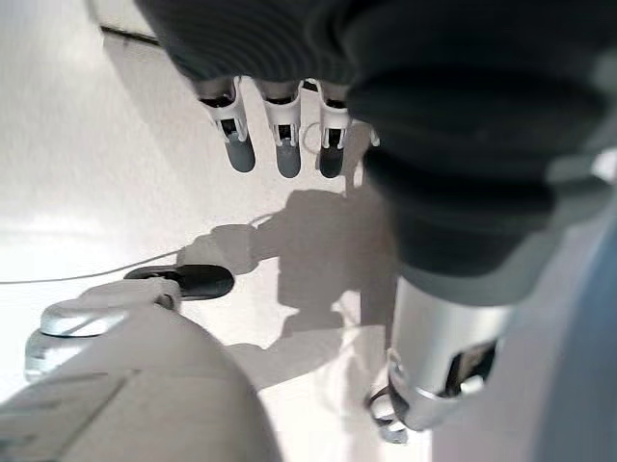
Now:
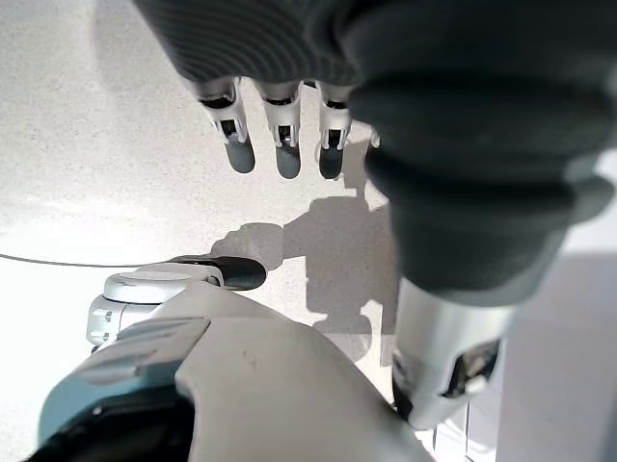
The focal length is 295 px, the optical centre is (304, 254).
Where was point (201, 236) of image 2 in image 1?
[163, 245]
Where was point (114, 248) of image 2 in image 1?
[69, 267]
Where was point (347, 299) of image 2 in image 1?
[324, 295]
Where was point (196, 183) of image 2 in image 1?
[151, 190]
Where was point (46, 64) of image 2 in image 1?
out of view
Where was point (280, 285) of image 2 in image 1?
[250, 287]
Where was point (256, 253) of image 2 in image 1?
[225, 258]
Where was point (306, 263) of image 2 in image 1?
[278, 263]
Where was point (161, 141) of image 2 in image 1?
[108, 149]
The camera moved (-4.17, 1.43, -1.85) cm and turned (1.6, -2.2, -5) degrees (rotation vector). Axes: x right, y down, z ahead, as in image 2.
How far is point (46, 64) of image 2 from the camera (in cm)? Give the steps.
Match in image 1: out of view, so can't triangulate
Depth by eye ≈ 58.4 cm
